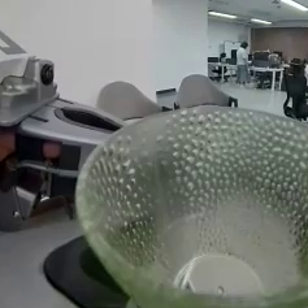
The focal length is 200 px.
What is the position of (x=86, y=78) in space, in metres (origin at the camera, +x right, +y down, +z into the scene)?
(-0.462, -0.471, 1.276)

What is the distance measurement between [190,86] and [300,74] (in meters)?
1.734

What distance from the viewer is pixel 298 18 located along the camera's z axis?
3844mm

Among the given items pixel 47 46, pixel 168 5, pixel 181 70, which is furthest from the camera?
pixel 181 70

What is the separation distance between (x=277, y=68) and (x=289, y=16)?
1.702 m

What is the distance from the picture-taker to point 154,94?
1.547 meters

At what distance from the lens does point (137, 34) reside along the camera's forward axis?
50.91 inches

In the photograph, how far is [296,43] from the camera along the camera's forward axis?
4351 millimetres

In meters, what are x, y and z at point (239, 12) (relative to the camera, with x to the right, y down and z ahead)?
(2.226, -4.093, 4.363)

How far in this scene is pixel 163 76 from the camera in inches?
178.17

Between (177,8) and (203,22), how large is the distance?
0.807 metres

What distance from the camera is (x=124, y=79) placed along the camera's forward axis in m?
1.399

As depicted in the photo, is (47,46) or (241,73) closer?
(47,46)

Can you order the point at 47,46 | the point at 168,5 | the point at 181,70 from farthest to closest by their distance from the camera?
the point at 181,70, the point at 168,5, the point at 47,46

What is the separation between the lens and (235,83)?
18.084 ft

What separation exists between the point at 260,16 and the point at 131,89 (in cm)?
552.4

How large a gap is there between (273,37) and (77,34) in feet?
20.214

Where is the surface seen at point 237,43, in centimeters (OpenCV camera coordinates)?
(238.5, -339.5, 502.4)

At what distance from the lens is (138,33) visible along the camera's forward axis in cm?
129.4

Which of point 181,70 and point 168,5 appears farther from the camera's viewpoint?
point 181,70

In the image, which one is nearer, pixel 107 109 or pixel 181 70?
pixel 107 109

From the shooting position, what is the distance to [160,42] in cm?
414.1

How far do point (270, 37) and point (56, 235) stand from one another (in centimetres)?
681.9
